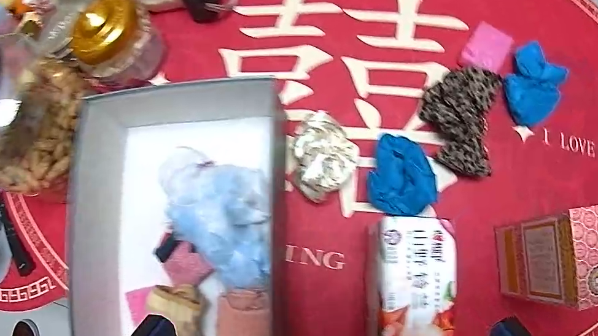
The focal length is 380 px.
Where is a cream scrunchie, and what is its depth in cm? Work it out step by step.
Position in the image: (325, 155)
Endpoints: (295, 133), (345, 183)
Span in the image = sqrt((345 - 295)^2 + (183 - 133)^2) = 71 px
Real span ≈ 6.8 cm
Depth = focal length * real span / span in the image = 380 * 6.8 / 71 = 36.4 cm
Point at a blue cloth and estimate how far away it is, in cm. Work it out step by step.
Position in the image: (401, 178)
Endpoints: (372, 169), (437, 186)
Span in the image = sqrt((437 - 372)^2 + (186 - 169)^2) = 67 px
Real span ≈ 6.4 cm
Depth = focal length * real span / span in the image = 380 * 6.4 / 67 = 36.3 cm
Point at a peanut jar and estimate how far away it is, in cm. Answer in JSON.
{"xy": [15, 129], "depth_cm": 25.1}
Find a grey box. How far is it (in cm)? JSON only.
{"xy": [274, 221], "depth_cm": 30.2}
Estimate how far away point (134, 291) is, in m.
0.36
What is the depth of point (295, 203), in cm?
38.7
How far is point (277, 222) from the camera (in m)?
0.32
